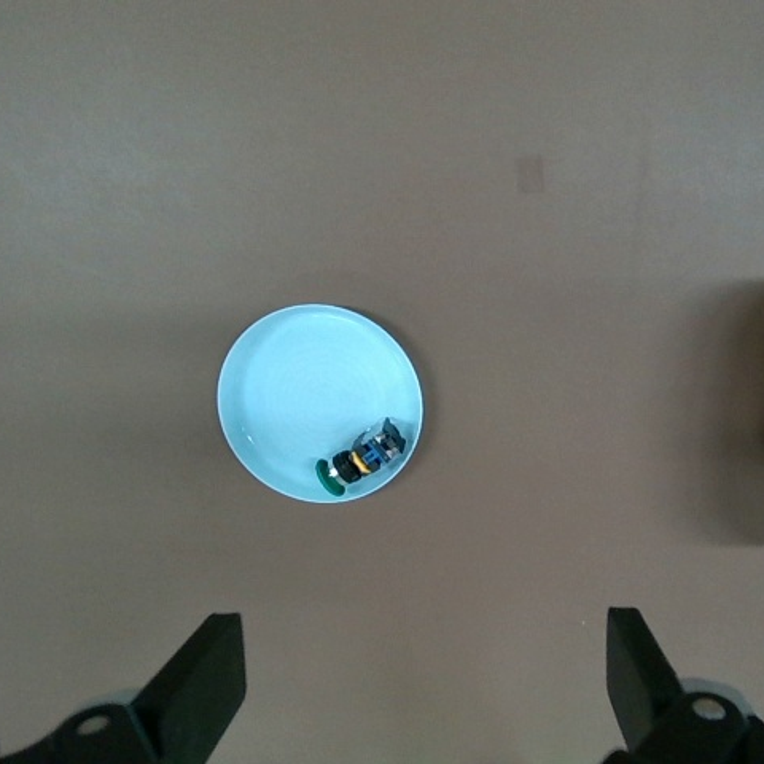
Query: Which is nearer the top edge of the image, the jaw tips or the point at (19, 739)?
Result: The jaw tips are nearer the top of the image than the point at (19, 739).
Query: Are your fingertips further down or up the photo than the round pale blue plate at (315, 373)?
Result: The fingertips are further down in the photo.
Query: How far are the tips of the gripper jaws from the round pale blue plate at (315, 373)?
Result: The gap is 425mm.
